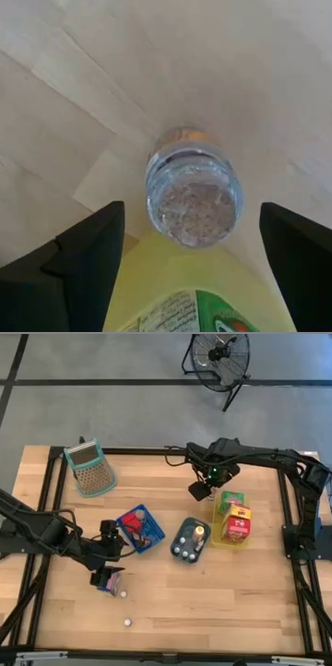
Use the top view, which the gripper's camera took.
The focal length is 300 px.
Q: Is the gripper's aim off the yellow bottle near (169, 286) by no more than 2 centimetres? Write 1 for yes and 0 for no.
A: 0
